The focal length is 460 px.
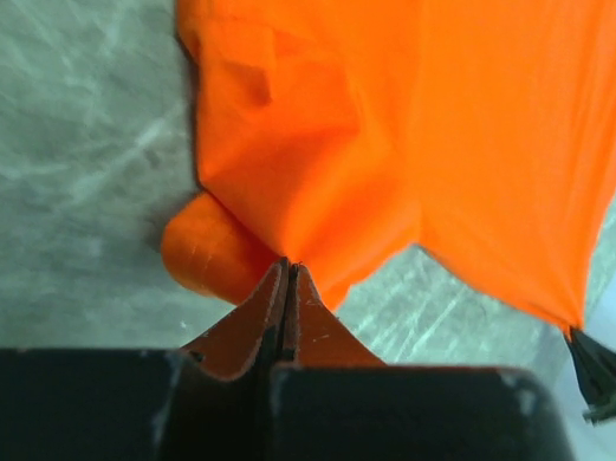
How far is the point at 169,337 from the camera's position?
0.720 ft

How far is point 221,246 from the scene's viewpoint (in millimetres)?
186

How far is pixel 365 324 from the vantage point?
12.67 inches

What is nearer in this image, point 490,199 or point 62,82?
point 62,82

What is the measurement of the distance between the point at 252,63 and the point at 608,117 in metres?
0.439

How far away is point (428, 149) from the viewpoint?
0.287 m

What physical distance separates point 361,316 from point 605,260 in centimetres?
54.4

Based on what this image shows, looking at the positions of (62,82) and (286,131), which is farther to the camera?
(286,131)

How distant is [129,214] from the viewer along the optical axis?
184mm

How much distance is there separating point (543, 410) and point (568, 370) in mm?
854

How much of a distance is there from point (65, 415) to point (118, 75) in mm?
155

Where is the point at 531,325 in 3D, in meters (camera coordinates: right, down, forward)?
(0.269, 0.115, 0.556)

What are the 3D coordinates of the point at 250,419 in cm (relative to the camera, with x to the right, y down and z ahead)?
(-0.6, 2.1, 5.1)

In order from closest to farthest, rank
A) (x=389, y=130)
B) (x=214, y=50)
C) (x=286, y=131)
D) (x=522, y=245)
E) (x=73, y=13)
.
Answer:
(x=73, y=13) < (x=214, y=50) < (x=286, y=131) < (x=389, y=130) < (x=522, y=245)

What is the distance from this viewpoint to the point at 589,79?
406 millimetres

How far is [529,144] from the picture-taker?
0.375m

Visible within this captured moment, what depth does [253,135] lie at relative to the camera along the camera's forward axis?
195 mm

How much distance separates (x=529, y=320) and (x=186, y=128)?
49.7cm

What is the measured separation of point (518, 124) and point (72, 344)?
1.089 ft

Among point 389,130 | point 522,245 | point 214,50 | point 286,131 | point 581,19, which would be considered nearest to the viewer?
point 214,50

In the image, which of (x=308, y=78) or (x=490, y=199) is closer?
(x=308, y=78)

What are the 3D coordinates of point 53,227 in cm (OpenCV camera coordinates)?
(-9.2, -0.1, 16.7)

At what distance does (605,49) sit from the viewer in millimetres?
405
